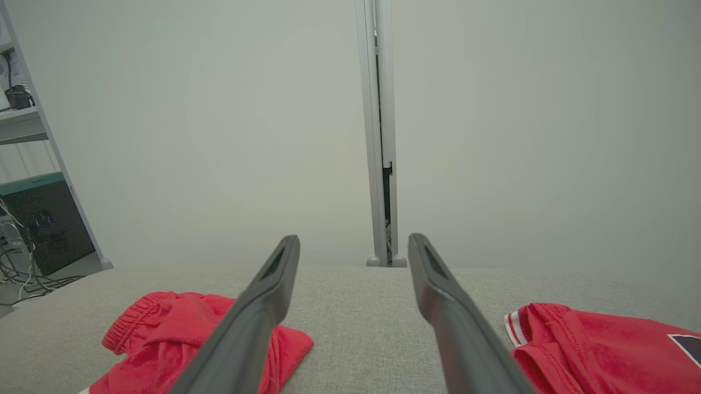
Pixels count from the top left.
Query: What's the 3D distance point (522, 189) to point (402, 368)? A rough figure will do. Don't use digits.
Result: Twenty-two inches.
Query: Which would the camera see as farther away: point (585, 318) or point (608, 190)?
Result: Point (608, 190).
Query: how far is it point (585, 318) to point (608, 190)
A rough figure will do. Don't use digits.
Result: Twenty-one inches.
